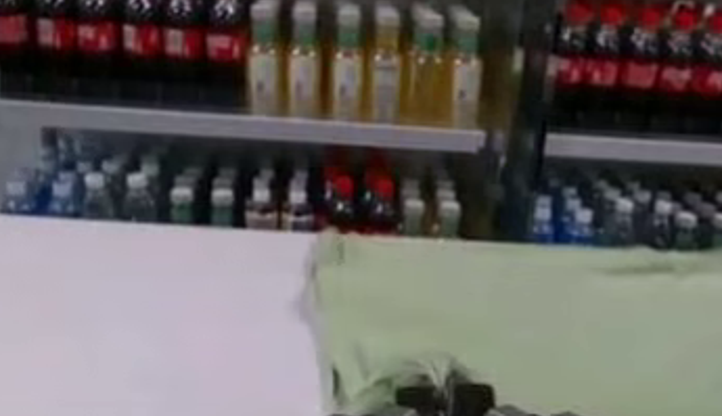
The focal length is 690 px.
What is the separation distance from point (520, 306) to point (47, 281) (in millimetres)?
318

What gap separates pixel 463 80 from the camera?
48.50 inches

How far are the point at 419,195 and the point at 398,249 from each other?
82.7cm

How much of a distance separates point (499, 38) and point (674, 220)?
520 millimetres

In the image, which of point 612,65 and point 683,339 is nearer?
point 683,339

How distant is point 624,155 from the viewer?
1.251 m

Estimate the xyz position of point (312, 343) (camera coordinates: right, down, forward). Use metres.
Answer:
(-0.028, 0.083, 0.418)

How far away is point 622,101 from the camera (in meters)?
1.266

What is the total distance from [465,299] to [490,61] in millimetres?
834

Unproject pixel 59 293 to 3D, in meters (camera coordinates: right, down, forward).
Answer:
(-0.195, 0.056, 0.455)

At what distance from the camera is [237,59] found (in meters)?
1.211

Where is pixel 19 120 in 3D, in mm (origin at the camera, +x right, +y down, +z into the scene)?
(-583, -150, 1213)

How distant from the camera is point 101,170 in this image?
136.6 cm

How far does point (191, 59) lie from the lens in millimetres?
1207

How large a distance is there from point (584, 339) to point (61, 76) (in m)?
1.076

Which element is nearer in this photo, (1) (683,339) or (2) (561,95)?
(1) (683,339)

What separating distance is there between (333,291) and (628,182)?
1164mm

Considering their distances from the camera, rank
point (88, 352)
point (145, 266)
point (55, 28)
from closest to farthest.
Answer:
point (88, 352)
point (145, 266)
point (55, 28)

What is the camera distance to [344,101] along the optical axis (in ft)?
4.062

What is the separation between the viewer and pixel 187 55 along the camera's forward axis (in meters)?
1.202

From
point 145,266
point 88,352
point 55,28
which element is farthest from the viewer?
point 55,28

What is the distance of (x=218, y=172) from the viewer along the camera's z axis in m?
1.405

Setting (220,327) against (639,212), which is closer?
(220,327)
